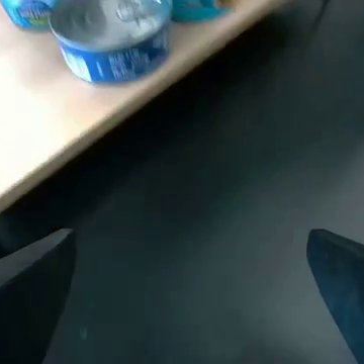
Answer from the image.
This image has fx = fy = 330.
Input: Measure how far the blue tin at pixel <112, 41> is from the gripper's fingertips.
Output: 161 mm
